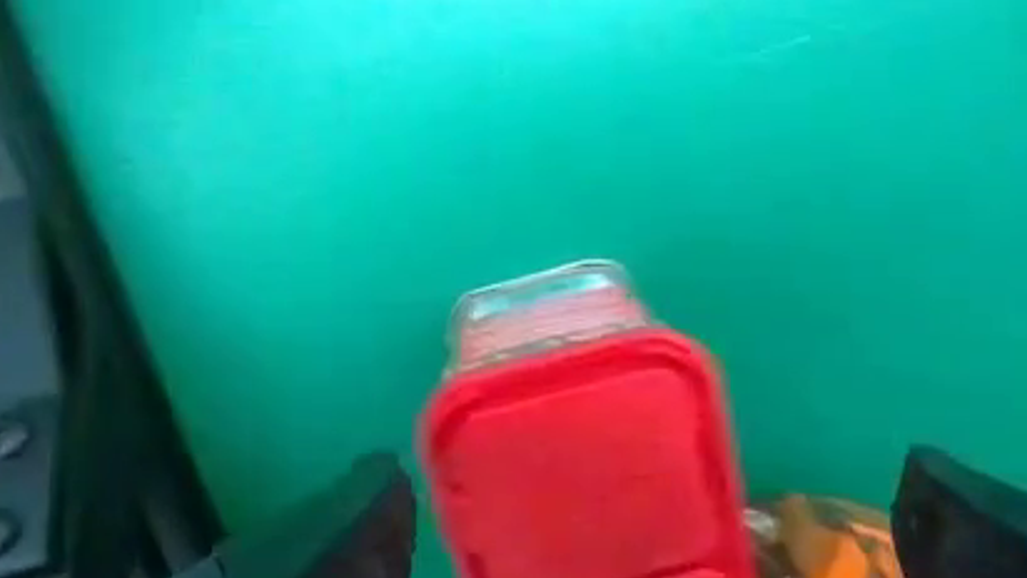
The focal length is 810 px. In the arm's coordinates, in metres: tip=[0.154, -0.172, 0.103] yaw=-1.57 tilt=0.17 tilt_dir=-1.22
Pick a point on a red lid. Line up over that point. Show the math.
Red lid: at (579, 452)
Going straight down, the gripper lands at: (626, 441)
Gap right in the image ≈ -0.007 m
Gap up in the image ≈ -0.002 m
Image right, in the arm's axes = (cos(yaw), sin(yaw)) = (cos(-1.57), sin(-1.57)) = (0.001, -1.000)
Image up, in the arm's axes = (-sin(yaw), cos(yaw)) = (1.000, 0.001)
Move = gap right × image right + gap up × image up = -0.007 × (0.001, -1.000) + (-0.002) × (1.000, 0.001) = (-0.002, 0.007) m
New position = tip + move = (0.154, -0.172) + (-0.002, 0.007) = (0.152, -0.165) m
Distance to move = √((-0.002)² + 0.007²) = 0.007 m
Lined up to begin with (within 0.02 m)? 0.007 < 0.02, so yes
